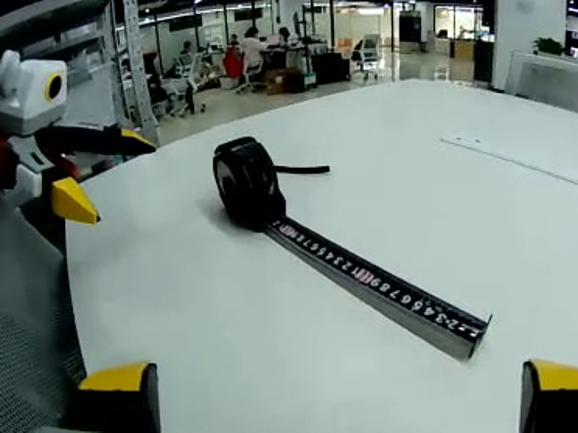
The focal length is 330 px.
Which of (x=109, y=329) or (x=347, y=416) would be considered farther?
(x=109, y=329)

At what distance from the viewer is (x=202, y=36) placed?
5.460m

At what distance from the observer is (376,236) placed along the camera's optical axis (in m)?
0.304

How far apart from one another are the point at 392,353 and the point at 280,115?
636 millimetres

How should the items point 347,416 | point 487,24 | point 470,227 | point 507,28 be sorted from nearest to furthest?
point 347,416, point 470,227, point 507,28, point 487,24

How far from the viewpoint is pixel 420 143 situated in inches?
19.74

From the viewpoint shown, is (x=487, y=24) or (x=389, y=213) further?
(x=487, y=24)

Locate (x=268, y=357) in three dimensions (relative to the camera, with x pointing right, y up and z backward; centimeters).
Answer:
(-1.7, -9.4, -20.7)

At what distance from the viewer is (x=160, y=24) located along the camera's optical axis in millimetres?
5200

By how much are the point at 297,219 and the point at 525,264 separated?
0.232 metres

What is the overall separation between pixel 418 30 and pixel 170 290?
6.425 m

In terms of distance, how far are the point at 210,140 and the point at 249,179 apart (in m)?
0.362

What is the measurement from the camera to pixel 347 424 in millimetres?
158

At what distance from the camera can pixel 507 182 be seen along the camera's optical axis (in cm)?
36.0

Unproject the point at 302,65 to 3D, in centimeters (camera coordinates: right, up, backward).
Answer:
(14.6, 235.4, -478.7)

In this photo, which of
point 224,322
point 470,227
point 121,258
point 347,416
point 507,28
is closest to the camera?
point 347,416

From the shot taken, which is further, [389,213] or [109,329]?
[389,213]

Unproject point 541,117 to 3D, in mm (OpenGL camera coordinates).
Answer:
(619, 253, -616)

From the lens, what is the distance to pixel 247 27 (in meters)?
5.562

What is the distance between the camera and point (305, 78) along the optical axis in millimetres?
4623

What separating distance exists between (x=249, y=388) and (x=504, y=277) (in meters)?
0.218

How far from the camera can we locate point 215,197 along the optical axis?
418mm

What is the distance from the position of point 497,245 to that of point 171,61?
648.1cm
